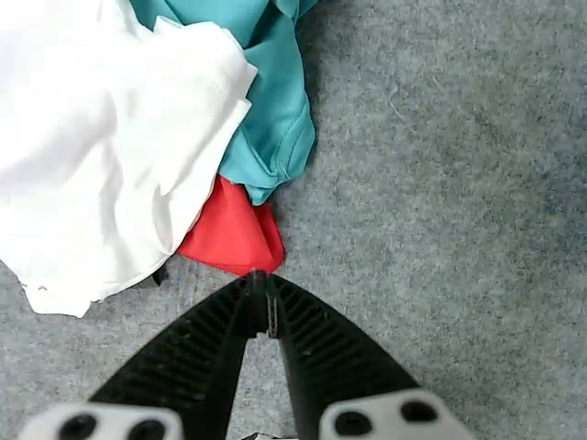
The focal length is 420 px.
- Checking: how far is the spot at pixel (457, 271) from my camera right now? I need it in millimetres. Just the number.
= 271
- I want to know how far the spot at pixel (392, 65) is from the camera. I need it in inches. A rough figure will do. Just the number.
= 10
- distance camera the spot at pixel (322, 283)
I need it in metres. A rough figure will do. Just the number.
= 0.28
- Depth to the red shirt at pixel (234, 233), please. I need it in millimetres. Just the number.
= 251
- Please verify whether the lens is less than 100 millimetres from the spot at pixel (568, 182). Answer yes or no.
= no
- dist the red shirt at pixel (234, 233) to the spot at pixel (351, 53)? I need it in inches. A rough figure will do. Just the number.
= 5
